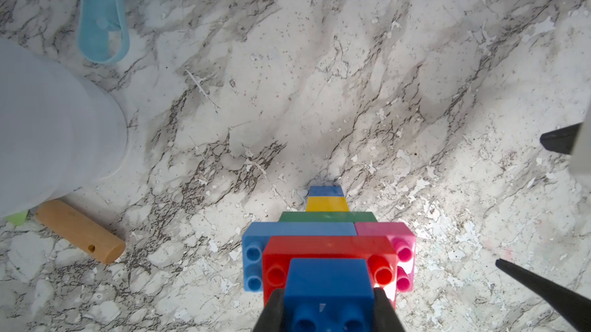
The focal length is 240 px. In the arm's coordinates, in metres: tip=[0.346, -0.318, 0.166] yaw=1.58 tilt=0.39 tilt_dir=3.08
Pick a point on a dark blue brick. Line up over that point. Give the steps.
Dark blue brick: pixel (328, 319)
Going straight down, the gripper lands at: (322, 299)
Error right in the image: about 0.002 m
Error up in the image: about 0.008 m (measured in the arm's xy plane; from this camera angle, the point appears below the landing spot)
Image right, in the arm's axes = (cos(yaw), sin(yaw)) = (cos(1.58), sin(1.58)) = (-0.009, 1.000)
Image up, in the arm's axes = (-sin(yaw), cos(yaw)) = (-1.000, -0.009)
Move = error right * image right + error up * image up = 0.002 * (-0.009, 1.000) + 0.008 * (-1.000, -0.009) = (-0.008, 0.002) m
Target = tip + move = (0.346, -0.318) + (-0.008, 0.002) = (0.338, -0.316) m
Length of the move = sqrt((-0.008)^2 + 0.002^2) = 0.008 m
Lined up before moving (within 0.02 m)? 0.008 < 0.02, so yes
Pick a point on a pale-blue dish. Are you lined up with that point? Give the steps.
Pale-blue dish: pixel (102, 5)
Going straight down, the gripper lands at: (322, 299)
Error right in the image: about -0.176 m
Error up in the image: about 0.168 m
Image right, in the arm's axes = (cos(yaw), sin(yaw)) = (cos(1.58), sin(1.58)) = (-0.009, 1.000)
Image up, in the arm's axes = (-sin(yaw), cos(yaw)) = (-1.000, -0.009)
Move = error right * image right + error up * image up = -0.176 * (-0.009, 1.000) + 0.168 * (-1.000, -0.009) = (-0.166, -0.178) m
Target = tip + move = (0.346, -0.318) + (-0.166, -0.178) = (0.180, -0.496) m
Length of the move = sqrt((-0.166)^2 + (-0.178)^2) = 0.243 m
Lined up (within 0.02 m)? 0.243 >= 0.02, so no
